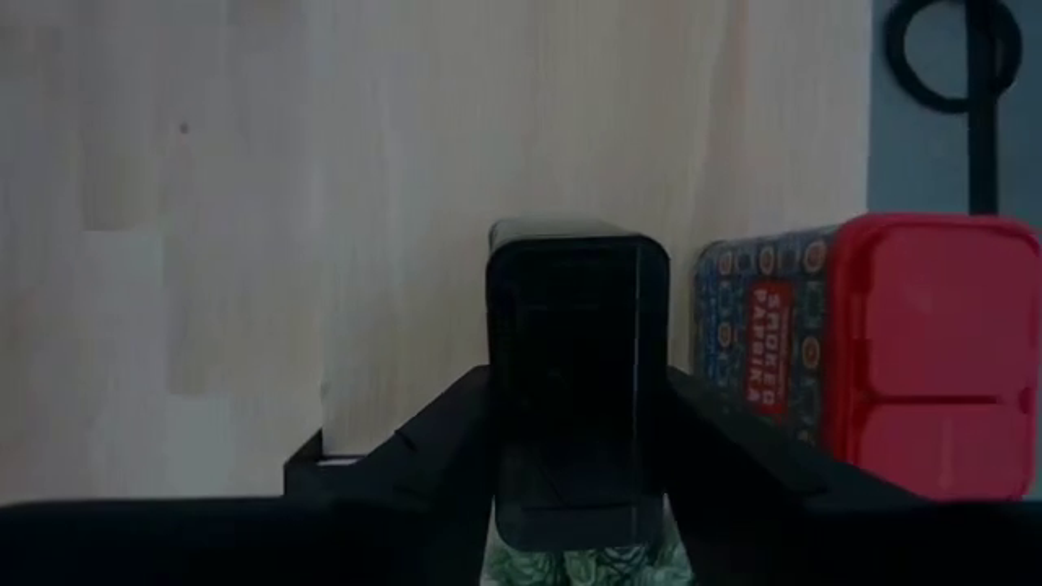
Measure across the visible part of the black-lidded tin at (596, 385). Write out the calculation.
Actual size ~ 2.8 cm
Edges: (490, 385), (660, 385)
Size in the image = 660 - 490 = 170 px
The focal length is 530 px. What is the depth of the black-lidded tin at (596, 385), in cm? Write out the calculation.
Depth = focal length * actual size / size in the image = 530 * 2.8 / 170 = 8.7 cm
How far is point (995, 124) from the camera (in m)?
1.12
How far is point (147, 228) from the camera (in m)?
0.31
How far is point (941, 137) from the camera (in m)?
1.11
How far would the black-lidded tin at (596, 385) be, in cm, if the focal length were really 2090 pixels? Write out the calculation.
Depth = focal length * actual size / size in the image = 2090 * 2.8 / 170 = 34.4 cm
